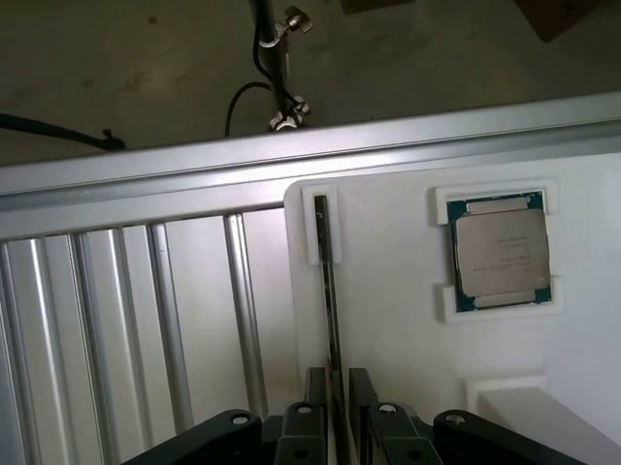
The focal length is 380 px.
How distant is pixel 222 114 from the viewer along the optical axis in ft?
3.374

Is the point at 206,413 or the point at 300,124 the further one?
the point at 300,124

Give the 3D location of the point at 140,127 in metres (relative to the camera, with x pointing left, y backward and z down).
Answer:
(0.461, -1.033, -0.299)

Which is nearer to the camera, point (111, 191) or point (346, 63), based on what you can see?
point (111, 191)

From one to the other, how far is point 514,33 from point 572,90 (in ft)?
0.742

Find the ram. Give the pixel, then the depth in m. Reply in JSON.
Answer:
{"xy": [328, 282], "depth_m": 0.176}

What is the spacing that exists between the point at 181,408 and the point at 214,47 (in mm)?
1049

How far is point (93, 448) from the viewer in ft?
0.643

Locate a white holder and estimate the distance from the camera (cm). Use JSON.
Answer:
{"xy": [389, 320], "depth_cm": 18.7}

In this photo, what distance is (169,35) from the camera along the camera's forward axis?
1.036m

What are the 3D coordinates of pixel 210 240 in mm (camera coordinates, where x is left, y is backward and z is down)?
(51, -195, 2)

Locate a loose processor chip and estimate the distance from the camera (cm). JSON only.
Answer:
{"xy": [498, 253], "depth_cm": 17.5}

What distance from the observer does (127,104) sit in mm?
1035

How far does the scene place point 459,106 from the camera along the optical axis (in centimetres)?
103.3

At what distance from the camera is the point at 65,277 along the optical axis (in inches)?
7.64

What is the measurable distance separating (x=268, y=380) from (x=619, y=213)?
19.5cm

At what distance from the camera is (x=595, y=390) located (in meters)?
0.190

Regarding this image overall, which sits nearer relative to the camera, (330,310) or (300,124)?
(330,310)

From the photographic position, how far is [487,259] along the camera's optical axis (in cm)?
17.5

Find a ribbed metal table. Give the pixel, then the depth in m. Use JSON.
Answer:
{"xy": [147, 320], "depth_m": 0.196}

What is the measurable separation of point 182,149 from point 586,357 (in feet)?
0.750
